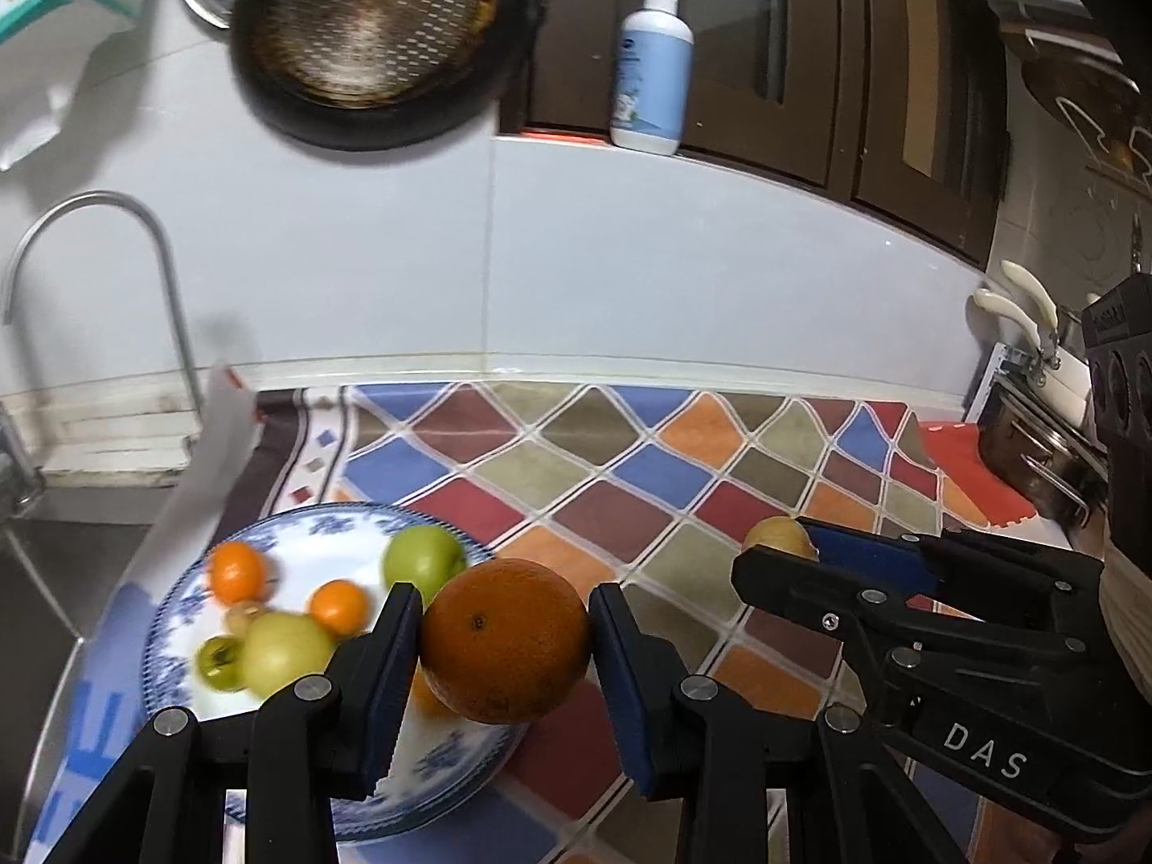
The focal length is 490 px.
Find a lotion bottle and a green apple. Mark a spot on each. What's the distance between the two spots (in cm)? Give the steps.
Lotion bottle: pixel (651, 68), depth ≈ 28.4 cm
Green apple: pixel (423, 555), depth ≈ 24.8 cm
Gap in the image plane ≈ 39.6 cm
Depth gap = 28.4 - 24.8 = 3.6 cm
Total distance = sqrt(gap in the image plane^2 + depth gap^2) = sqrt(39.6^2 + 3.6^2) = 39.8 cm
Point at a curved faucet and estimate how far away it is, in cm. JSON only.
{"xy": [165, 261], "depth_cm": 24.7}
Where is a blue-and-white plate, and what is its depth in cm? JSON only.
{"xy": [188, 608], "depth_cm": 24.1}
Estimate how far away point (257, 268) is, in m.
0.348
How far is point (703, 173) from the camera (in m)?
0.335
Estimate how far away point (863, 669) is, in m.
0.083
